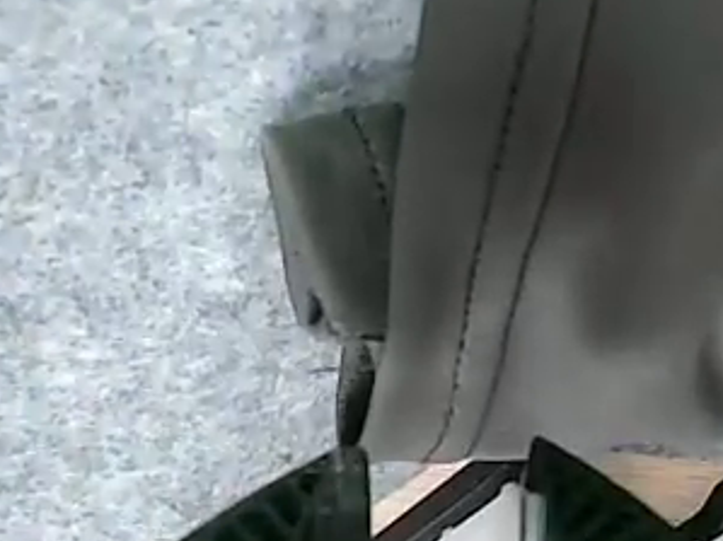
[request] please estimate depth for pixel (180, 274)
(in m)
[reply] Looks like 0.18 meters.
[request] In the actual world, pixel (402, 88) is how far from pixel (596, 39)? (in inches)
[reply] It's about 1 inch.
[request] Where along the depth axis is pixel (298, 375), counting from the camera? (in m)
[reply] 0.19 meters.
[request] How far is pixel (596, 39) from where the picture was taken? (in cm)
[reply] Depth: 14 centimeters.
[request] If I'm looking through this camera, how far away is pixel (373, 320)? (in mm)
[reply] Depth: 155 millimeters.
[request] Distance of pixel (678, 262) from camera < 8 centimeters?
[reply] No.
